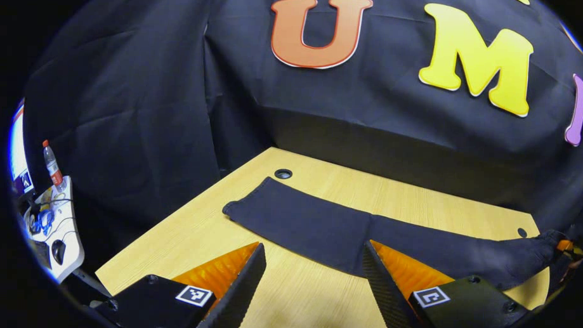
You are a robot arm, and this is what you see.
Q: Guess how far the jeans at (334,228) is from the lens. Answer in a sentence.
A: The jeans at (334,228) has a depth from the camera of 367 mm.
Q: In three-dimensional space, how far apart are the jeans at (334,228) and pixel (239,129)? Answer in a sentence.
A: In the real scene, the jeans at (334,228) and pixel (239,129) are separated by 504 mm, point to point.
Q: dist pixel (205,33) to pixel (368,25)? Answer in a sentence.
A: distance from pixel (205,33) to pixel (368,25) is roughly 511 mm
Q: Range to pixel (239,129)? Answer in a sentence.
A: Pixel (239,129) is at a depth of 692 mm.
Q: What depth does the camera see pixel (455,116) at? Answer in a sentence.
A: In this image, the depth of pixel (455,116) is roughly 340 mm.
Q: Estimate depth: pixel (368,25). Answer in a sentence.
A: Pixel (368,25) sits 348 mm from the camera.
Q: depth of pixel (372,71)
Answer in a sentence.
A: The distance between the lens and pixel (372,71) is 401 mm.
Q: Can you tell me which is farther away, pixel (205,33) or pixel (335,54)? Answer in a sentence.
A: Comparing pixel (335,54) and pixel (205,33), the more distant object is pixel (205,33).
